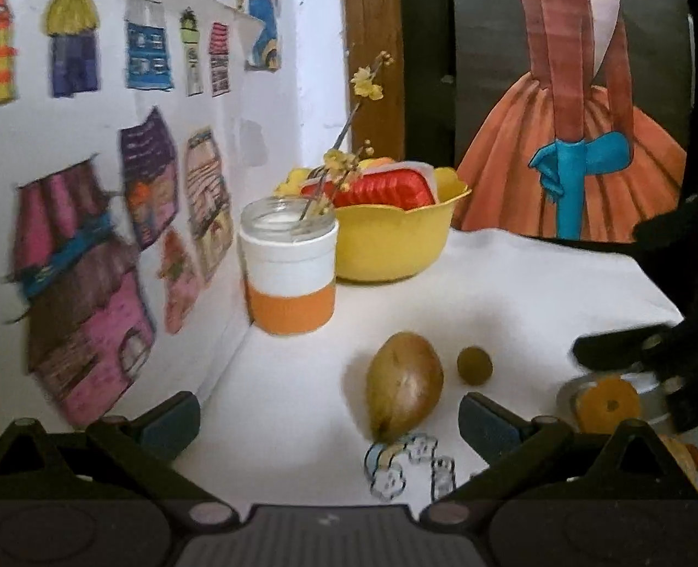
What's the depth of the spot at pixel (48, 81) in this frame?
109 millimeters.
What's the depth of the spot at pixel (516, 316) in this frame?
383 millimeters.
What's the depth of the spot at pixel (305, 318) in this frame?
351 millimeters.
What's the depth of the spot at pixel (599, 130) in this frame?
694 millimeters.
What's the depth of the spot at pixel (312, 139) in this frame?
560 millimeters.
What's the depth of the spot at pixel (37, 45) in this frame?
98 millimeters.
